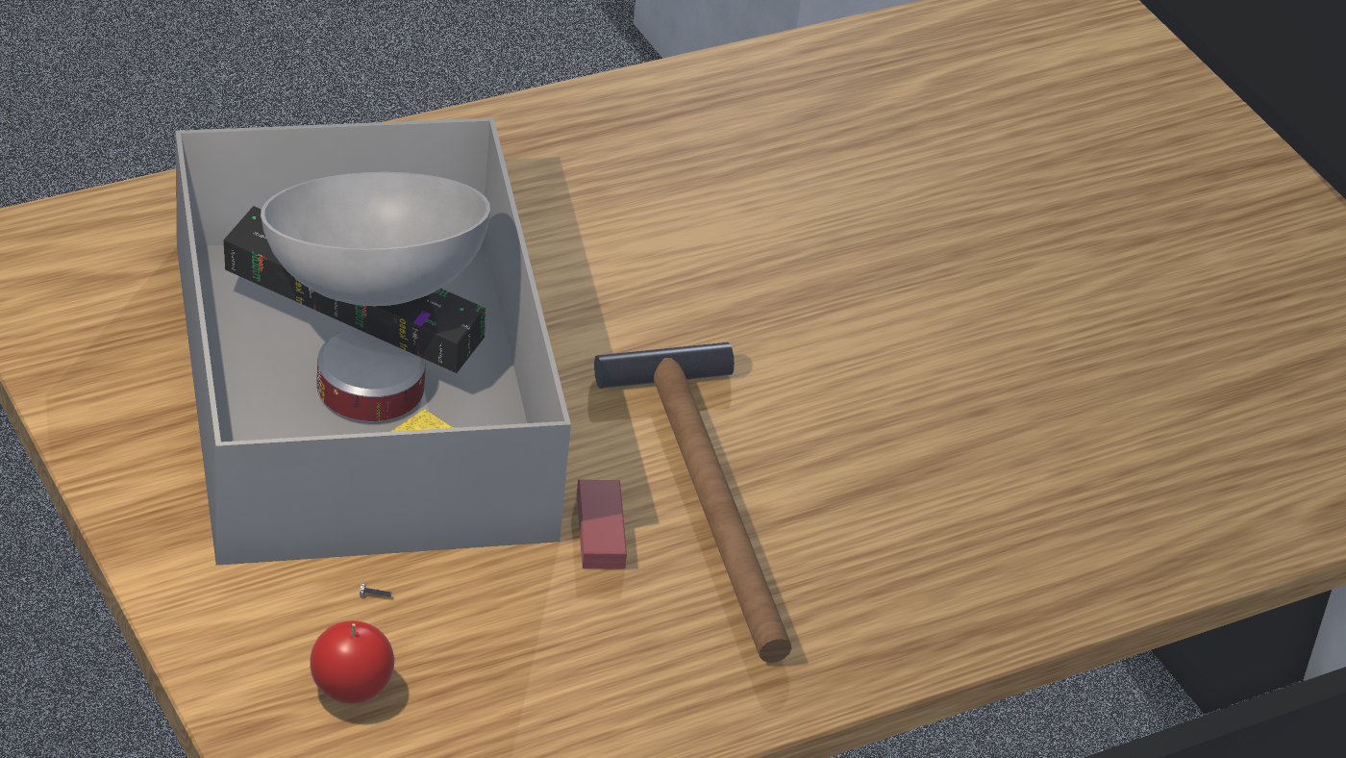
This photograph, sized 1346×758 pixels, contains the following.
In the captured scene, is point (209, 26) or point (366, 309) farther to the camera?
point (209, 26)

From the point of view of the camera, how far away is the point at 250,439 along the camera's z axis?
97.73 inches

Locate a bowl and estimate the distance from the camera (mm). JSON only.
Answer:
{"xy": [376, 224], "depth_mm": 2549}

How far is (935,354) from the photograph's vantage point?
8.668 feet

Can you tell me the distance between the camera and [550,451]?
93.22 inches

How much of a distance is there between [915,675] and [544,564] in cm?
29.2

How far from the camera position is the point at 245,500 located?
2341 mm

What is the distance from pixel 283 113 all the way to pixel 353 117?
0.088 metres

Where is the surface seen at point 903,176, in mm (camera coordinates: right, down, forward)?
(204, -179, 2824)

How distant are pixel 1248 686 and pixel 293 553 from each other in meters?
1.342

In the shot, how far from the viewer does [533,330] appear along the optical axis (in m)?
2.473

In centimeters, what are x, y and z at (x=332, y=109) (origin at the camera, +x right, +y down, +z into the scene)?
(-43.0, -34.1, 403.4)

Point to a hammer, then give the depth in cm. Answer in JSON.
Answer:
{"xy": [705, 471], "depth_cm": 247.0}

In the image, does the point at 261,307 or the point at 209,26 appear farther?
the point at 209,26

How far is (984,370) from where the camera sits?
2.632 m

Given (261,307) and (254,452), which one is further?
(261,307)

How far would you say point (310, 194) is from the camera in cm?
252.9

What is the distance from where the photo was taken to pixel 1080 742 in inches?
130.78

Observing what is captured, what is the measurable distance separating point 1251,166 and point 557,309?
67.7 centimetres
